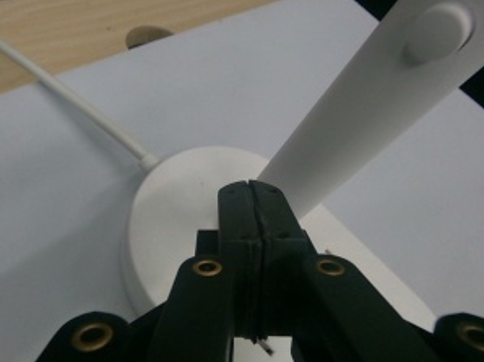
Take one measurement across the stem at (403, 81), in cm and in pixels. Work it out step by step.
Physical size: about 2.1 cm
Edge pixels: (368, 39), (428, 110)
Apparent size = sqrt((428 - 368)^2 + (110 - 39)^2) = 93 px
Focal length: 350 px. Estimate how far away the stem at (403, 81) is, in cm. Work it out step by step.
Distance from the camera = focal length * physical size / apparent size = 350 * 2.1 / 93 = 7.9 cm
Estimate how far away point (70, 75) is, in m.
0.21
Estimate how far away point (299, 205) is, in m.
0.10
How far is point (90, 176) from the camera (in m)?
0.18
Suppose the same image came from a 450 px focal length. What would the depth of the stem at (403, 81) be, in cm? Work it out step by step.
Distance from the camera = focal length * physical size / apparent size = 450 * 2.1 / 93 = 10.2 cm
